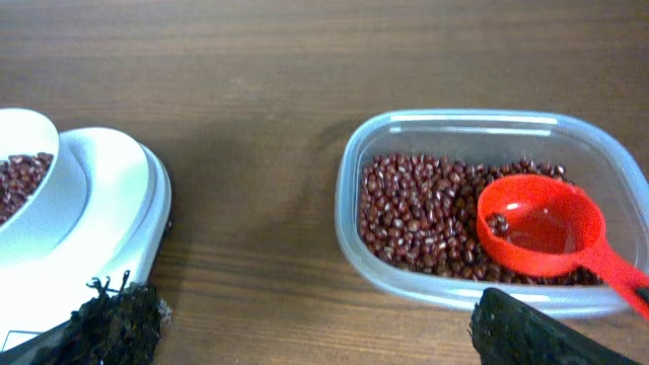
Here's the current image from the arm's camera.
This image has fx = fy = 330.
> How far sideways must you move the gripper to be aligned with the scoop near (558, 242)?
13.5cm right
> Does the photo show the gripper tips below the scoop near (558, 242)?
yes
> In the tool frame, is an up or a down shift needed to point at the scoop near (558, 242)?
down
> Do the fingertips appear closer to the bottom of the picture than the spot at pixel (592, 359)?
no
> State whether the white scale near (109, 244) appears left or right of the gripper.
left
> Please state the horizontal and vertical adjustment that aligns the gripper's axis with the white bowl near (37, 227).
17.4cm left, 3.7cm down
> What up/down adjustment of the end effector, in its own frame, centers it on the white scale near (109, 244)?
6.2cm down
